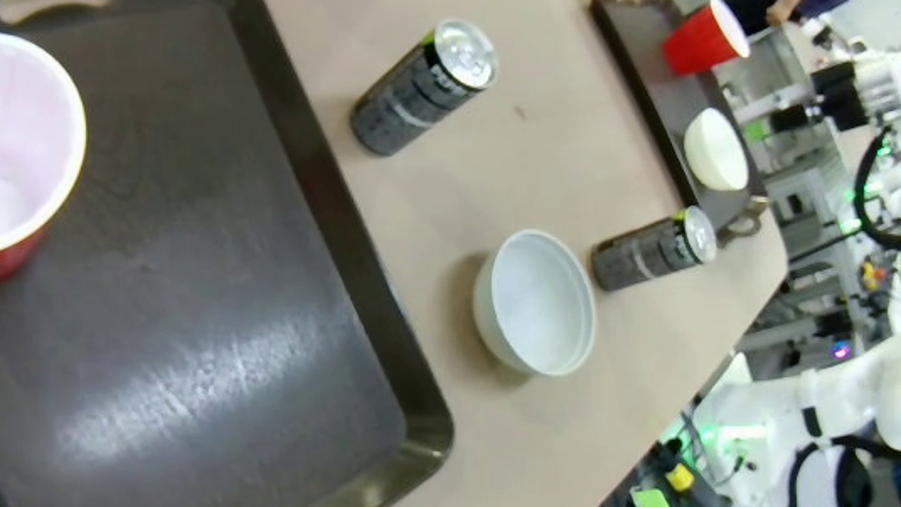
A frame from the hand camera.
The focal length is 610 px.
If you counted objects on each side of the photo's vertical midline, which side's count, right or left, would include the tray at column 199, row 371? Left
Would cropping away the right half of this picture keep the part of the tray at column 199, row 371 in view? Yes
